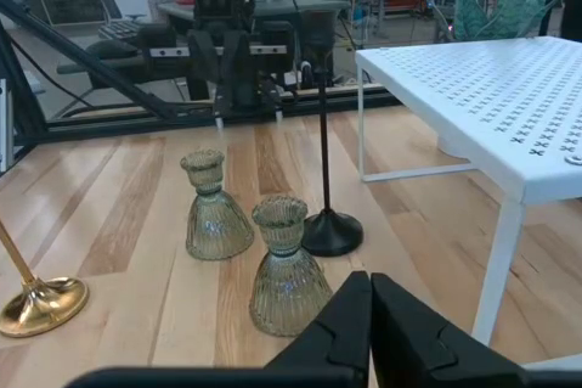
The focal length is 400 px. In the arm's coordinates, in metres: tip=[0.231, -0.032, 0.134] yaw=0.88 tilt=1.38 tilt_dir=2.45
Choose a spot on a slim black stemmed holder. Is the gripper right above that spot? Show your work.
Slim black stemmed holder: at (333, 237)
Going straight down, the gripper lands: below the image
Offset right in the image ≈ -0.014 m
Offset up in the image ≈ 0.231 m
Image right, in the arm's axes = (cos(yaw), sin(yaw)) = (cos(0.88), sin(0.88)) = (0.637, 0.771)
Image up, in the arm's axes = (-sin(yaw), cos(yaw)) = (-0.771, 0.637)
Move = offset right × image right + offset up × image up = -0.014 × (0.637, 0.771) + 0.231 × (-0.771, 0.637) = (-0.187, 0.136) m
New position = tip + move = (0.231, -0.032) + (-0.187, 0.136) = (0.044, 0.104) m
Length of the move = √((-0.187)² + 0.136²) = 0.231 m
Lined up (within 0.02 m)? 0.231 ≥ 0.02, so no
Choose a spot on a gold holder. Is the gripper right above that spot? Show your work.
Gold holder: at (49, 302)
Going straight down, the gripper lands: below the image
Offset right in the image ≈ -0.249 m
Offset up in the image ≈ 0.156 m
Image right, in the arm's axes = (cos(yaw), sin(yaw)) = (cos(0.88), sin(0.88)) = (0.637, 0.771)
Image up, in the arm's axes = (-sin(yaw), cos(yaw)) = (-0.771, 0.637)
Move = offset right × image right + offset up × image up = -0.249 × (0.637, 0.771) + 0.156 × (-0.771, 0.637) = (-0.279, -0.093) m
New position = tip + move = (0.231, -0.032) + (-0.279, -0.093) = (-0.048, -0.125) m
Length of the move = √((-0.279)² + (-0.093)²) = 0.294 m
Lined up (within 0.02 m)? 0.294 ≥ 0.02, so no
